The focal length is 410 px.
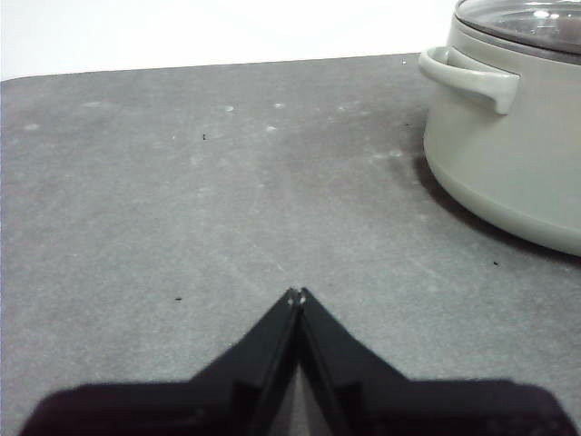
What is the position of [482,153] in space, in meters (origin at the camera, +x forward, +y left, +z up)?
(0.287, -0.128, 0.045)

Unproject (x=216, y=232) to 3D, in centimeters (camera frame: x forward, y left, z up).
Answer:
(33.1, 6.5, -1.2)

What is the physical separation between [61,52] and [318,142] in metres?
0.488

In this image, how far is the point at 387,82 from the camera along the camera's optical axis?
0.613 metres

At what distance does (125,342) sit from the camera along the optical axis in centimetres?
24.8

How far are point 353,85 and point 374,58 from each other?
0.141m

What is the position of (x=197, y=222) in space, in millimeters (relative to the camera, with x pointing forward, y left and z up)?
(343, 83, -3)

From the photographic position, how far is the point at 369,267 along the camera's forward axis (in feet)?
0.973

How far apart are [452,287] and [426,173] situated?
0.499ft

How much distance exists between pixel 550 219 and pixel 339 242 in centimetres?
14.1

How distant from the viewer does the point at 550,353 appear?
237mm

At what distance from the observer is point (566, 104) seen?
0.234m

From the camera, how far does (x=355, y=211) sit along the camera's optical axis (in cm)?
35.2

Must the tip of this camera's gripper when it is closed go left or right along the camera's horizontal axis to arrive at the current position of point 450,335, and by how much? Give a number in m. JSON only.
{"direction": "right", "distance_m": 0.091}

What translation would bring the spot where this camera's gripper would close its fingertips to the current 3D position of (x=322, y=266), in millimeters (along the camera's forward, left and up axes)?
(175, -17, -5)

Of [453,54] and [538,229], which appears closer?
[538,229]

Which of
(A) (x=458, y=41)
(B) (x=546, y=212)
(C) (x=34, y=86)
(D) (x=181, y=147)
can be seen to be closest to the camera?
(B) (x=546, y=212)

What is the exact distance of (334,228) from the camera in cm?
33.4

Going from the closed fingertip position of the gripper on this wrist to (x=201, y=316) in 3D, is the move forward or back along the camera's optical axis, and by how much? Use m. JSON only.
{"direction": "forward", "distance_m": 0.140}

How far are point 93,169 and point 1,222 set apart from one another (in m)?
0.099

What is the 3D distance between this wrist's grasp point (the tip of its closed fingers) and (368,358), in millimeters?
39

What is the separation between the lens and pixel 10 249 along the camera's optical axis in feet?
1.046

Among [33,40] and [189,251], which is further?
[33,40]

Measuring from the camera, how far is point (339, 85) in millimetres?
607

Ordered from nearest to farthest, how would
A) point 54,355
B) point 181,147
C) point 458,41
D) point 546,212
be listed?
point 54,355, point 546,212, point 458,41, point 181,147

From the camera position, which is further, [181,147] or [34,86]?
[34,86]

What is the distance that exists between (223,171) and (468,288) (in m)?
0.249
